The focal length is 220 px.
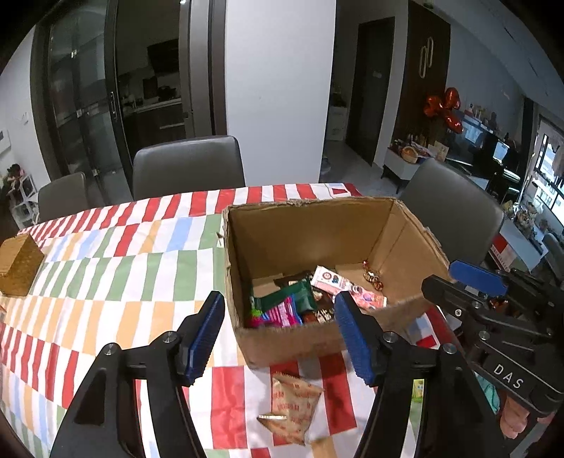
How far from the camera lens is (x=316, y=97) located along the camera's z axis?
104.6 centimetres

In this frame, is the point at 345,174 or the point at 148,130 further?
the point at 148,130

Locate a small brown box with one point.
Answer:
[18, 262]

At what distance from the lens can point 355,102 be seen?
8.752 feet

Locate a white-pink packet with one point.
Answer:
[347, 286]

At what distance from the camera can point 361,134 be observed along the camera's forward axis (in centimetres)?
272.8

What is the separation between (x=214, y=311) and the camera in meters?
0.10

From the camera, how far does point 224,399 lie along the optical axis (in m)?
0.21

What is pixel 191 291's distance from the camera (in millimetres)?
327

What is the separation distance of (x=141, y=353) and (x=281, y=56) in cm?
129.4

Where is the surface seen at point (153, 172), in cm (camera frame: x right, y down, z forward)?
(-39.8, -21.4, 58.2)

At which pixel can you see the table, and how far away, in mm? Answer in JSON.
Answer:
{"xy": [194, 235], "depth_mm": 425}

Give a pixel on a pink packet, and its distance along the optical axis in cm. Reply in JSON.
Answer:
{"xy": [282, 313], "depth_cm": 24.0}

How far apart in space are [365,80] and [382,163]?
52.28 inches

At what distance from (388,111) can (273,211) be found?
8.410 ft

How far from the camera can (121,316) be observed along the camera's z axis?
0.899ft

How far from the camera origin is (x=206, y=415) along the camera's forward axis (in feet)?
0.62

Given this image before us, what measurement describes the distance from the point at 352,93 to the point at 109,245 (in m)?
3.50

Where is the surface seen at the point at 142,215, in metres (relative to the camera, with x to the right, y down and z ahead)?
(-0.350, -0.063, 0.472)

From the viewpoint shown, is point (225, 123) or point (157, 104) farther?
point (157, 104)

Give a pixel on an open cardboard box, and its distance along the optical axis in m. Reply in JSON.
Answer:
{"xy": [317, 233], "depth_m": 0.287}

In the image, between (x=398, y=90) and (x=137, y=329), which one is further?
(x=398, y=90)

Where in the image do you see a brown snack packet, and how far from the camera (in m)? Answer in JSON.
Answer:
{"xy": [293, 402], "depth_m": 0.188}
